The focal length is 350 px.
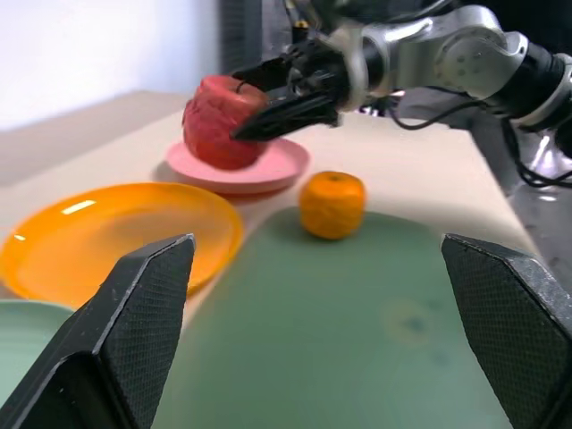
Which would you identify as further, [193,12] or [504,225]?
[193,12]

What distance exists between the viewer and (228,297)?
27.1 cm

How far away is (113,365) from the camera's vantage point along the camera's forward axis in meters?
0.058

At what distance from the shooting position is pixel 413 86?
0.308 m

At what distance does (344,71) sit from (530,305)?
252mm

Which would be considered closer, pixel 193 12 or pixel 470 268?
pixel 470 268

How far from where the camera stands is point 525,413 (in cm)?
6.6

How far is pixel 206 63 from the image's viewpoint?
1130 mm

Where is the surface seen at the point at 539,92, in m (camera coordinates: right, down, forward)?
(0.216, -0.105, 0.296)

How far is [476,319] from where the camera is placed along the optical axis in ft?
0.272

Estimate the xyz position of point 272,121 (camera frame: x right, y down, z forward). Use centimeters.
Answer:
(-1.1, -7.4, 27.8)

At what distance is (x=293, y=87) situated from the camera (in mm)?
314

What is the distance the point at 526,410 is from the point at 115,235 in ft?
1.103

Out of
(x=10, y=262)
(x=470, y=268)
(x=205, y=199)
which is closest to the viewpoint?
(x=470, y=268)

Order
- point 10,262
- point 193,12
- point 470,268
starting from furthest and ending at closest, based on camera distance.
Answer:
point 193,12 → point 10,262 → point 470,268

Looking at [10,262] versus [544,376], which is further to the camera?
[10,262]

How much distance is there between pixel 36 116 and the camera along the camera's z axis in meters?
0.635

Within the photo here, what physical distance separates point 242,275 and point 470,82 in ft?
0.831

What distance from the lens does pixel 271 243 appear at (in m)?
0.333

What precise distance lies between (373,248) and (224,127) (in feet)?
0.566

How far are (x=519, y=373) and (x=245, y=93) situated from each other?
0.279 meters

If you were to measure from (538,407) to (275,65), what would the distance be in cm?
31.4

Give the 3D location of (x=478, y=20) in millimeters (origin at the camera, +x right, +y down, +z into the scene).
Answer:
(151, -154, 273)
